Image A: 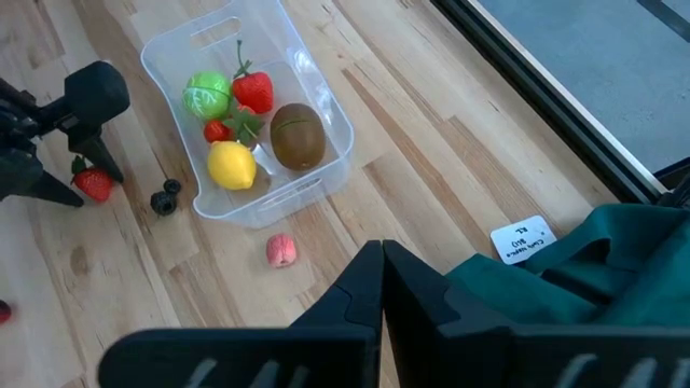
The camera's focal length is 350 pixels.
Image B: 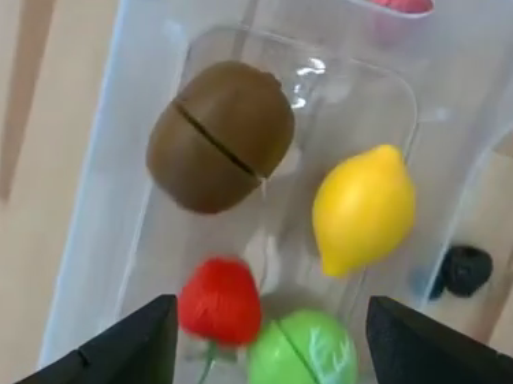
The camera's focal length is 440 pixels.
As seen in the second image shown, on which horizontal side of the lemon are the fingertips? left
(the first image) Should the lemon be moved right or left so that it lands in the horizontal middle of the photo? right
